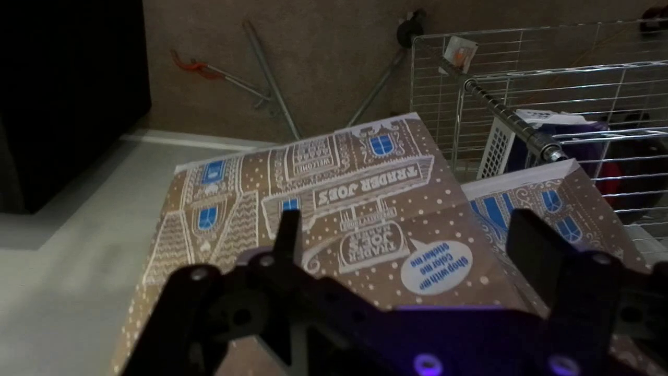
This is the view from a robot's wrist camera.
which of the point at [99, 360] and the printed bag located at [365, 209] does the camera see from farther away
The point at [99, 360].
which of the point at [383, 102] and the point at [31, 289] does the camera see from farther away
The point at [383, 102].
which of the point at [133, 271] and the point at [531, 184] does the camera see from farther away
The point at [133, 271].
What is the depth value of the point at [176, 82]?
1434 millimeters.
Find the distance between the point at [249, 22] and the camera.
1335 millimeters.
